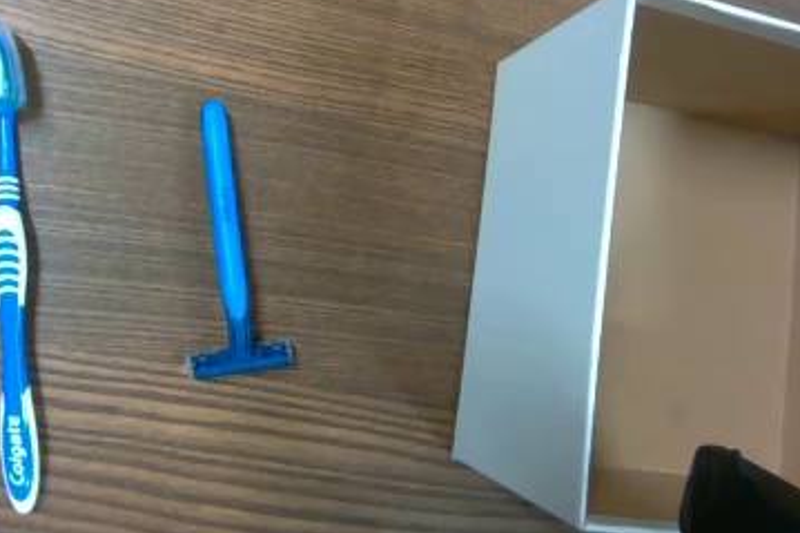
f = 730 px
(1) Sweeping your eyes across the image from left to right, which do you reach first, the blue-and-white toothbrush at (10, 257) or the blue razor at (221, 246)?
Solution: the blue-and-white toothbrush
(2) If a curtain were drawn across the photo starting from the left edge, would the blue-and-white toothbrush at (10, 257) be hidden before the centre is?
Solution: yes
